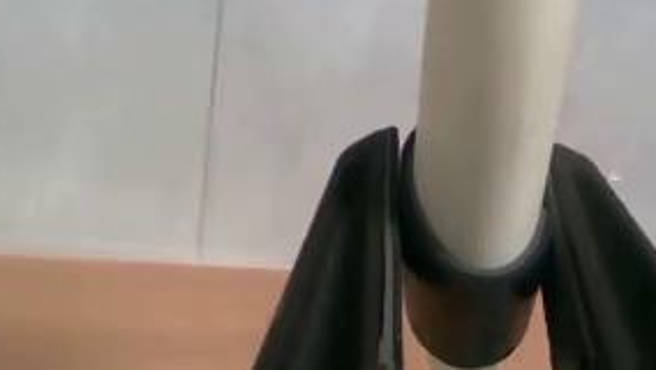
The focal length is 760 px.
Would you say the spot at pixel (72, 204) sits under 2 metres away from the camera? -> yes
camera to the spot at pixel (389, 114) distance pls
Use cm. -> Approximately 72.6 centimetres.
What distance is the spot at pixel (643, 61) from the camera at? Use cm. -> Looks like 72.2 centimetres.
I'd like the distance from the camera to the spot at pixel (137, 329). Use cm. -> About 67.9 centimetres from the camera.
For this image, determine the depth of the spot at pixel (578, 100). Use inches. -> It's roughly 29.2 inches from the lens.
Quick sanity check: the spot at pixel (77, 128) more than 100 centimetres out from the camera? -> no
